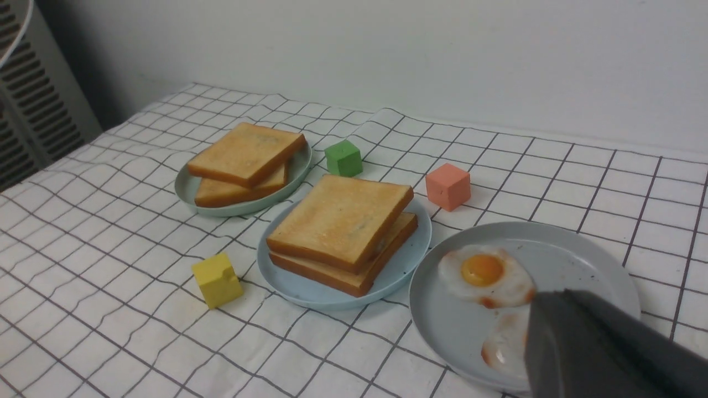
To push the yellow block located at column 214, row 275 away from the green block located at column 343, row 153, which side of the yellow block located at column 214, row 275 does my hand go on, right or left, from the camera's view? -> Right.
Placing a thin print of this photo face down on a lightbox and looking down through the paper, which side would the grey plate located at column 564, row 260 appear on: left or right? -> Left.
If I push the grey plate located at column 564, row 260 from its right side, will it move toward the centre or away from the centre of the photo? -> Toward the centre.
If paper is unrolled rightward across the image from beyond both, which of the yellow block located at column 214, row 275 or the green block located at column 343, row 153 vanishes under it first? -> The yellow block.
